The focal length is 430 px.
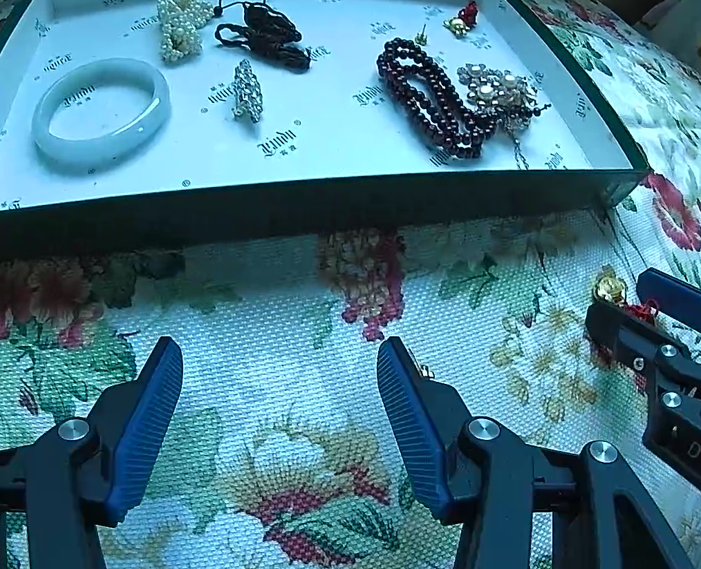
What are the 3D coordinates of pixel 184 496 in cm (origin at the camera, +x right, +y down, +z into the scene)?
(-4.8, 6.8, 11.4)

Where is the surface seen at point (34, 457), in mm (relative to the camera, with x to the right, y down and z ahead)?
(-58, 36, 60)

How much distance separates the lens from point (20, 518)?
3.67 inches

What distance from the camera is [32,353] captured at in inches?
4.66

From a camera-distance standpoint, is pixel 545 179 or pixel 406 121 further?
pixel 406 121

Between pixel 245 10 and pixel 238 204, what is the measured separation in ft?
0.497

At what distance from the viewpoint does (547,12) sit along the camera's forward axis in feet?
1.203

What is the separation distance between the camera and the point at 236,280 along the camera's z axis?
14.8 centimetres

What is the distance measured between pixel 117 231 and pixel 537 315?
6.53 inches

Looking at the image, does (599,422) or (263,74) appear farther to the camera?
(263,74)

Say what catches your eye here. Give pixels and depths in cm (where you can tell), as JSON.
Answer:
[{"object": "green box", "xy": [281, 209], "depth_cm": 13.9}, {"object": "jade bangle", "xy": [101, 114]}, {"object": "floral cloth", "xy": [281, 486], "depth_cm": 12.2}]

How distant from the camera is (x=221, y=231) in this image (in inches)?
5.71

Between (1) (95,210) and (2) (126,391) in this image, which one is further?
(1) (95,210)

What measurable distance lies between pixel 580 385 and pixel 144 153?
21.1 centimetres

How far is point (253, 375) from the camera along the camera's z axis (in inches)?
5.33

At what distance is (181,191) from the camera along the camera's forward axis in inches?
4.58

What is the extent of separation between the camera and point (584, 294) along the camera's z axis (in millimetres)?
179

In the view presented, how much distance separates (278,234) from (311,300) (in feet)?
0.092
